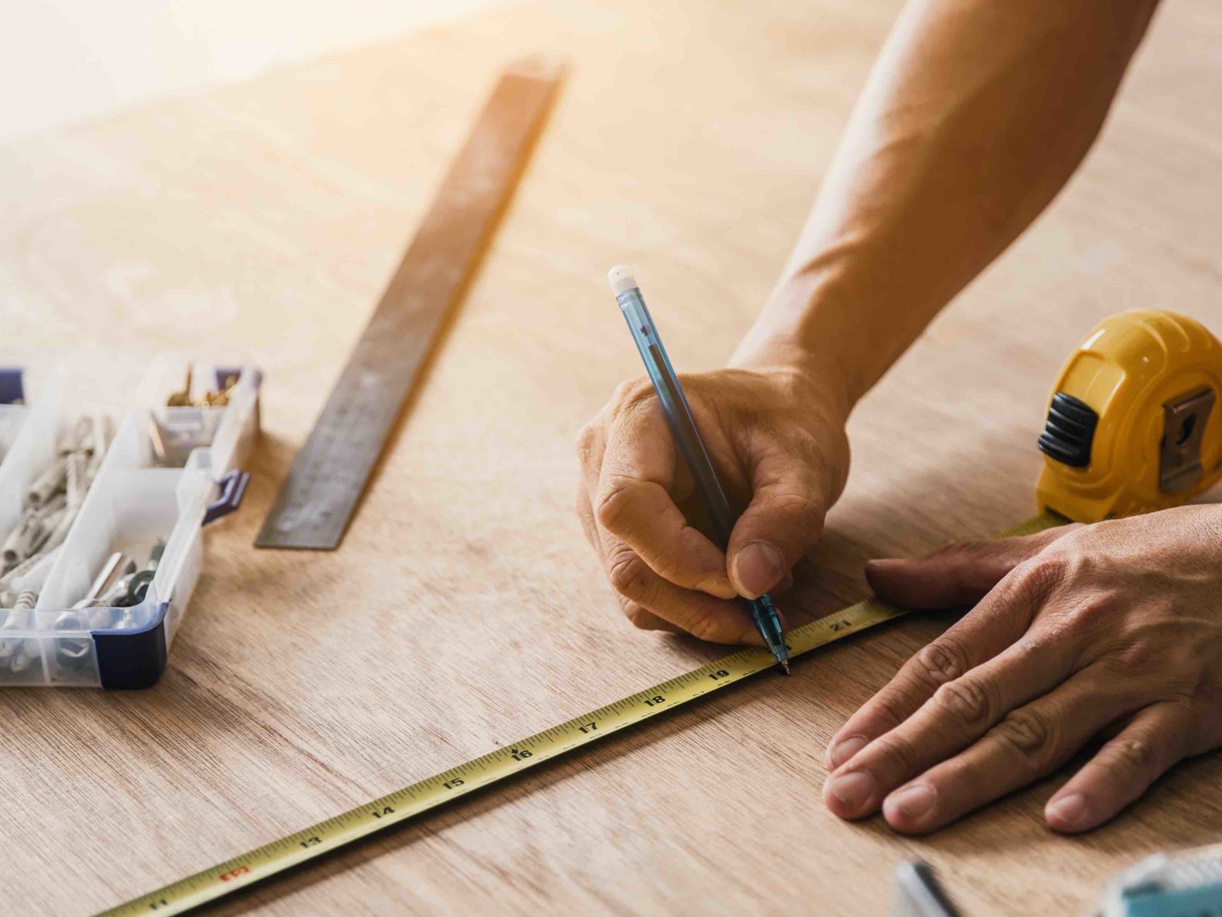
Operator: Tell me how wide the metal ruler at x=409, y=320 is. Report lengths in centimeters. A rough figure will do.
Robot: Around 3 cm
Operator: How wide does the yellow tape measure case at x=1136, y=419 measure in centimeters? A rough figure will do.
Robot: Around 6 cm
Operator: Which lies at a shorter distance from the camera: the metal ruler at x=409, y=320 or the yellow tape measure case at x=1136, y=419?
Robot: The yellow tape measure case
